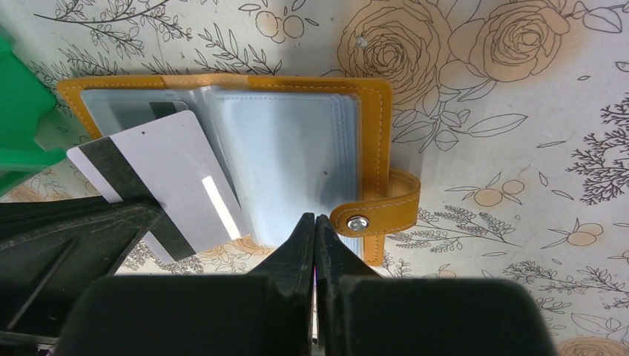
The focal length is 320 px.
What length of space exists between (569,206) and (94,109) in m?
0.222

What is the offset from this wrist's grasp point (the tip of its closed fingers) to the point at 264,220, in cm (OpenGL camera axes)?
(-2.7, -0.2, -1.9)

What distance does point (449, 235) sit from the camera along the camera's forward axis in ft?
0.538

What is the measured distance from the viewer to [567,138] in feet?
0.393

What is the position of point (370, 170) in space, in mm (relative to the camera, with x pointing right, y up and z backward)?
(22, 4, -133)

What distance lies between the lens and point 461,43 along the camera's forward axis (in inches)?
4.31

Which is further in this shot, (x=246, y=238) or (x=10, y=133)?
(x=246, y=238)

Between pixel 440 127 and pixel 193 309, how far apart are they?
121 mm

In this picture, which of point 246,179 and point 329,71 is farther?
point 246,179

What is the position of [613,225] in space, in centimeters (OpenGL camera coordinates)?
(12.8, -1.9, -13.7)

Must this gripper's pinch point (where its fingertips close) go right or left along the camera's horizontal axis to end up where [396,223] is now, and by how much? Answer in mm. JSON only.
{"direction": "right", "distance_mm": 34}

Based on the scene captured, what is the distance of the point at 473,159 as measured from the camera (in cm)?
13.5

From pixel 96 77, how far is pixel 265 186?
0.093 metres

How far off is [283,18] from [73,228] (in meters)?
0.129

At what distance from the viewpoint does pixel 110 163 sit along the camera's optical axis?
138 millimetres

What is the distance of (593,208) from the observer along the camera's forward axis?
0.442ft

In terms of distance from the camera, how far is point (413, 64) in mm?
117

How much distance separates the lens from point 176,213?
0.164 m

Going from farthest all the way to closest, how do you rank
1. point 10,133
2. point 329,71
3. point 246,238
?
point 246,238 → point 10,133 → point 329,71

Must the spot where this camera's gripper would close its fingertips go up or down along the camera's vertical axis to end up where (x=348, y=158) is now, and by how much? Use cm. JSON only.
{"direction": "up", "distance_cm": 2.8}

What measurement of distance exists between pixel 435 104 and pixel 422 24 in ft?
0.100

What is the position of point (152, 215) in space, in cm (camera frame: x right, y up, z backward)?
(-8.0, -1.6, -15.5)

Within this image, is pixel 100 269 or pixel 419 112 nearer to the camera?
pixel 419 112

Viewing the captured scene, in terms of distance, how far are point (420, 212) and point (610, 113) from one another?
0.080 metres

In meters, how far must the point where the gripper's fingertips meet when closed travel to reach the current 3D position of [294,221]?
0.016

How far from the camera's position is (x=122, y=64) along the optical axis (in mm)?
149

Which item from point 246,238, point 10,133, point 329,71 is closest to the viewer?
point 329,71
